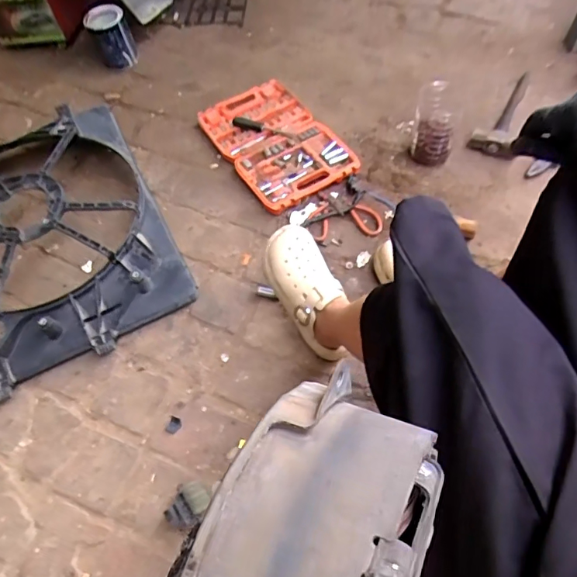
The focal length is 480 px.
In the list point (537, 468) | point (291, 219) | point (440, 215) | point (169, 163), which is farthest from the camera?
point (169, 163)

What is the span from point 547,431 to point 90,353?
2.558ft

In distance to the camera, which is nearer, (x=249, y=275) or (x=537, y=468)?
(x=537, y=468)

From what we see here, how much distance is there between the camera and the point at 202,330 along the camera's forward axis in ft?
3.052

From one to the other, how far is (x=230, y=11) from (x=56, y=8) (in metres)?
0.535

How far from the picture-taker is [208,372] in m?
0.887

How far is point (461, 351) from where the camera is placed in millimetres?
395

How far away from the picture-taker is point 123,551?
2.407 ft

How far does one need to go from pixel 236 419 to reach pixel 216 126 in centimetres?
73.5

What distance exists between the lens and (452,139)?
109.1cm

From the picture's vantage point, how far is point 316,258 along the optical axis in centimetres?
83.3

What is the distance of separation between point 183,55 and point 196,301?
0.835m

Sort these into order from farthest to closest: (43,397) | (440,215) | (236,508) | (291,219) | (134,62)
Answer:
(134,62) > (291,219) > (43,397) > (440,215) > (236,508)

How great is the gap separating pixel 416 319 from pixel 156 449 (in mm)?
576

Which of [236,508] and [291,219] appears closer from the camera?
[236,508]

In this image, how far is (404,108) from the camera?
126.1cm

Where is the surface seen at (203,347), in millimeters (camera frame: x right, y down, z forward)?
(-163, 112, 916)

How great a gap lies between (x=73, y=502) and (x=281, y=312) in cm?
47.4

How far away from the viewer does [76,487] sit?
786 mm

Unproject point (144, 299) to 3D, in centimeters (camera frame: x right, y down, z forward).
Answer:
(-27.8, 2.2, 92.1)

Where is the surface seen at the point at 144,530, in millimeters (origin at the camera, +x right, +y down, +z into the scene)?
(-225, 379, 746)

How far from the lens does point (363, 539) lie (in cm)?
11.7

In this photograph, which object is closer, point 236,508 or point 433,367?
point 236,508
